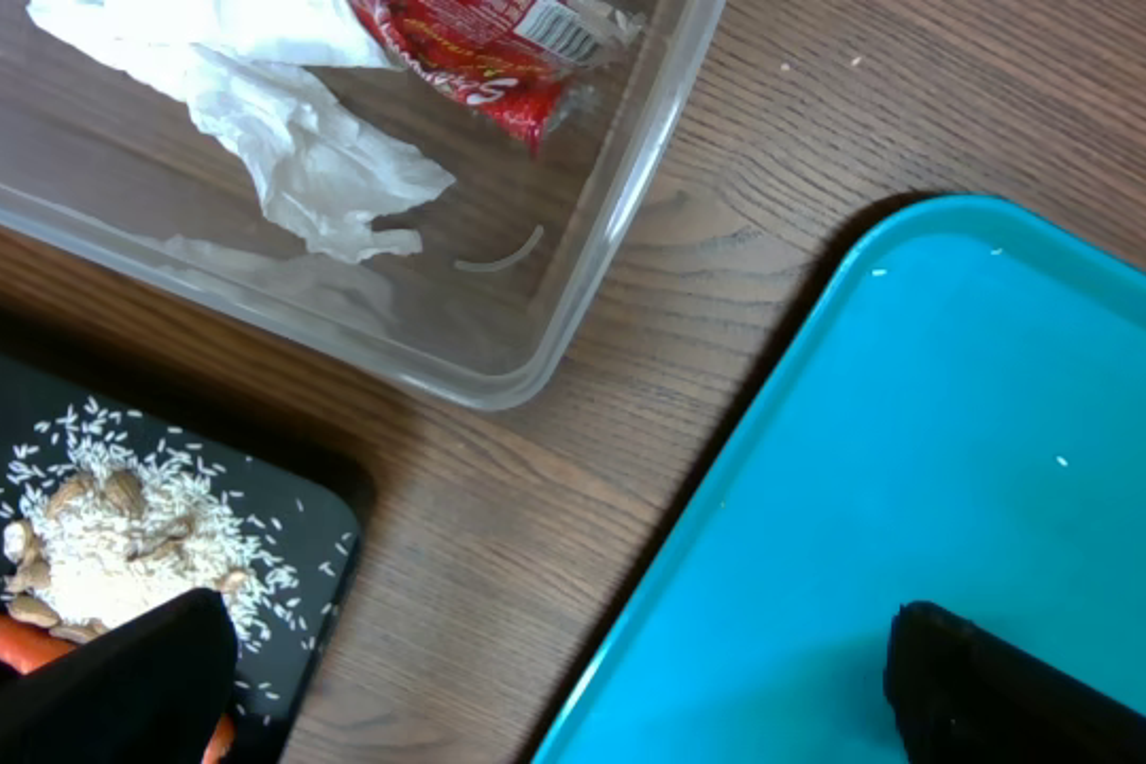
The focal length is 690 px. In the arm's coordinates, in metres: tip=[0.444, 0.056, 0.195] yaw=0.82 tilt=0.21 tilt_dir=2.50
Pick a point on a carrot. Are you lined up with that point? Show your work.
Carrot: at (15, 639)
Going straight down, the gripper lands at: (573, 346)
Gap right in the picture ≈ -0.260 m
Gap up in the picture ≈ -0.141 m
Picture right, in the arm's axes = (cos(yaw), sin(yaw)) = (cos(0.82), sin(0.82)) = (0.682, 0.731)
Picture up, in the arm's axes = (-sin(yaw), cos(yaw)) = (-0.731, 0.682)
Move = gap right × picture right + gap up × picture up = -0.260 × (0.682, 0.731) + (-0.141) × (-0.731, 0.682) = (-0.074, -0.286) m
Target = tip + move = (0.444, 0.056) + (-0.074, -0.286) = (0.370, -0.230) m
Length of the move = √((-0.074)² + (-0.286)²) = 0.295 m
Lined up (within 0.02 m)? 0.295 ≥ 0.02, so no
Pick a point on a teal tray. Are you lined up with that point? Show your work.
Teal tray: at (977, 463)
Going straight down, the gripper lands at: (573, 346)
Gap right in the picture ≈ 0.172 m
Gap up in the picture ≈ -0.048 m
Picture right, in the arm's axes = (cos(yaw), sin(yaw)) = (cos(0.82), sin(0.82)) = (0.682, 0.731)
Picture up, in the arm's axes = (-sin(yaw), cos(yaw)) = (-0.731, 0.682)
Move = gap right × picture right + gap up × picture up = 0.172 × (0.682, 0.731) + (-0.048) × (-0.731, 0.682) = (0.152, 0.093) m
Target = tip + move = (0.444, 0.056) + (0.152, 0.093) = (0.596, 0.149) m
Length of the move = √(0.152² + 0.093²) = 0.178 m
Lined up (within 0.02 m)? 0.178 ≥ 0.02, so no
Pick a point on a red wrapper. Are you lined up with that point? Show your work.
Red wrapper: at (497, 51)
Going straight down, the gripper lands at: (573, 346)
Gap right in the picture ≈ -0.025 m
Gap up in the picture ≈ 0.105 m
Picture right, in the arm's axes = (cos(yaw), sin(yaw)) = (cos(0.82), sin(0.82)) = (0.682, 0.731)
Picture up, in the arm's axes = (-sin(yaw), cos(yaw)) = (-0.731, 0.682)
Move = gap right × picture right + gap up × picture up = -0.025 × (0.682, 0.731) + 0.105 × (-0.731, 0.682) = (-0.094, 0.053) m
Target = tip + move = (0.444, 0.056) + (-0.094, 0.053) = (0.350, 0.109) m
Length of the move = √((-0.094)² + 0.053²) = 0.108 m
Lined up (within 0.02 m)? 0.108 ≥ 0.02, so no
